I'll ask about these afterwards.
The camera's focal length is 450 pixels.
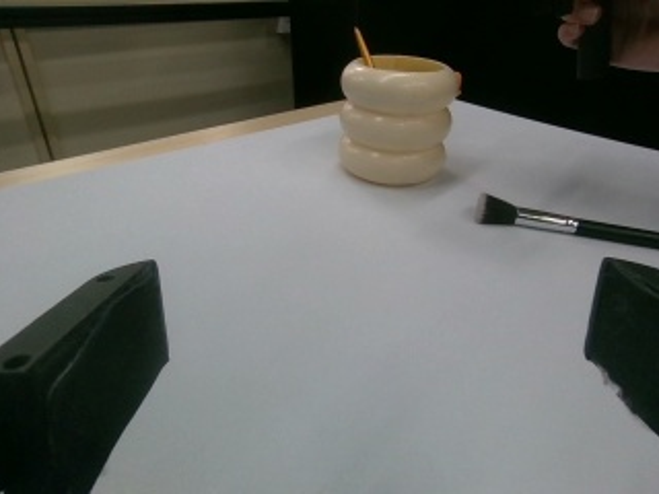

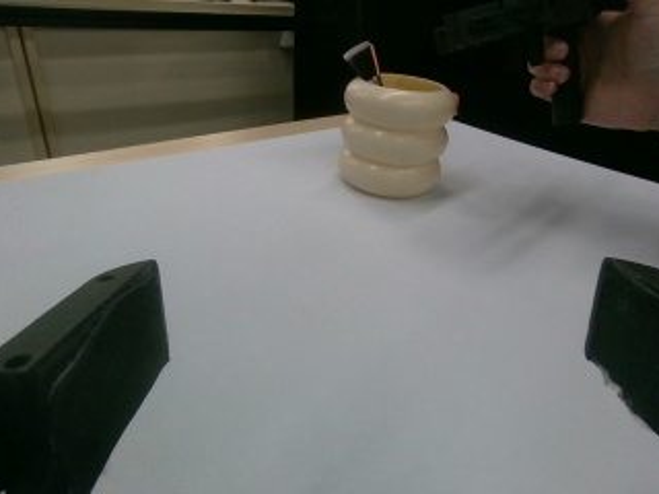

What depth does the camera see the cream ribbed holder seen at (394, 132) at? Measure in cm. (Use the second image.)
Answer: about 39.3 centimeters
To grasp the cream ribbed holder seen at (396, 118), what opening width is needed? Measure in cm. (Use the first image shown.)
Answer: about 9.6 centimeters
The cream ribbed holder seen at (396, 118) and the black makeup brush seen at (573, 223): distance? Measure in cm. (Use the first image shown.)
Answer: about 16.3 centimeters
